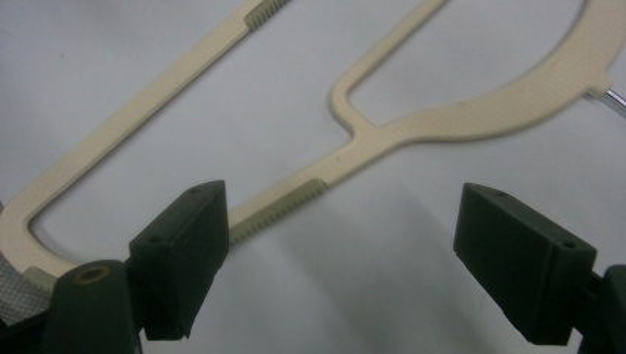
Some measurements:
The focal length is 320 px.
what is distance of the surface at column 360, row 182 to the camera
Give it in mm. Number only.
124
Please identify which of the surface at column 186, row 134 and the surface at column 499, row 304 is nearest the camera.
surface at column 499, row 304
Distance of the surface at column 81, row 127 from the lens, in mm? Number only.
139
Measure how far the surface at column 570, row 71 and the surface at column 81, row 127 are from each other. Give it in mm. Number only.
202
